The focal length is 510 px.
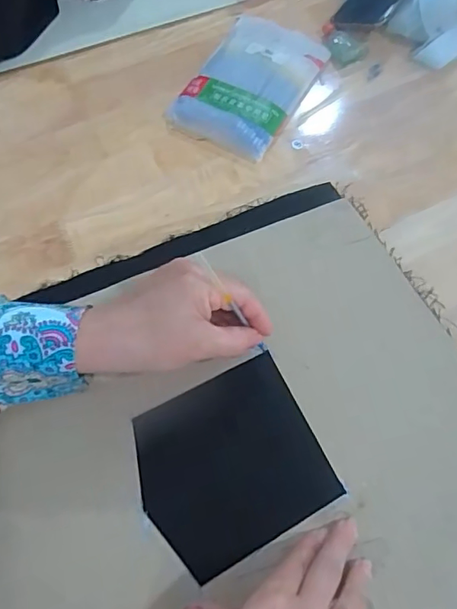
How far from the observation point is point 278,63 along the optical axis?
0.51 metres

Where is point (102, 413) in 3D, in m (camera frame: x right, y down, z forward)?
(-0.089, 0.077, 0.389)

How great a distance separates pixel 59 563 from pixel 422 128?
0.48 m

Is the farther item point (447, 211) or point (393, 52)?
point (393, 52)

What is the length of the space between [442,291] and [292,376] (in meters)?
0.15

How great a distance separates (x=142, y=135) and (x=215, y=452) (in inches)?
12.49

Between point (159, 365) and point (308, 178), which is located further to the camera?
point (308, 178)

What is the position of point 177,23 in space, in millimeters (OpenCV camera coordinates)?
(-59, -329, 570)

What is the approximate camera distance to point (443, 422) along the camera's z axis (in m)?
0.36

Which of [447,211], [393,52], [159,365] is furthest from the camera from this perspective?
[393,52]

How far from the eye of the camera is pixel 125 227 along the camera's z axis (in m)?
0.47

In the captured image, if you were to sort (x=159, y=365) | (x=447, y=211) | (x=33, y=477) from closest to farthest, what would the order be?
(x=159, y=365), (x=33, y=477), (x=447, y=211)

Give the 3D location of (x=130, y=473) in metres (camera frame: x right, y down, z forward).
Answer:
(-0.065, 0.115, 0.372)

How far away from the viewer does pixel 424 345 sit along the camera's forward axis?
1.279 ft

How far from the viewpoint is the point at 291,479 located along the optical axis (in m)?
0.36

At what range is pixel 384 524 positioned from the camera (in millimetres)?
349

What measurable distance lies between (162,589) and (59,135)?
411 millimetres

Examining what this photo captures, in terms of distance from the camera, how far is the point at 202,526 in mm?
358

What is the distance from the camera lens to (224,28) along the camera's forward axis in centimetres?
55.6

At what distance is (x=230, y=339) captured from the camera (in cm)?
34.7

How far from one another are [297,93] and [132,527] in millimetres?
416

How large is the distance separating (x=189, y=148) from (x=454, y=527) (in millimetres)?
392

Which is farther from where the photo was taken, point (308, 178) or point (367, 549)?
point (308, 178)
